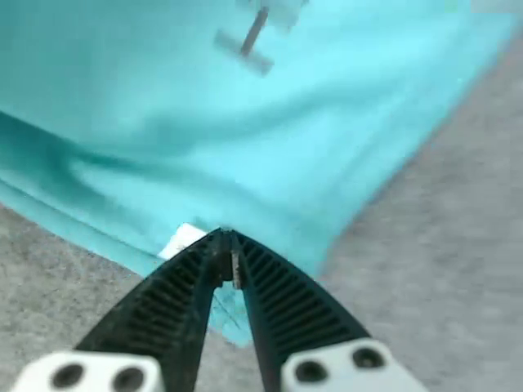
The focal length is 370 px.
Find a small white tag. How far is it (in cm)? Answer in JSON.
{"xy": [188, 234], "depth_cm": 15.1}
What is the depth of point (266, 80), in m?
0.135
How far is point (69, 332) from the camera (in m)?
0.171
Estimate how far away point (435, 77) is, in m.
0.139
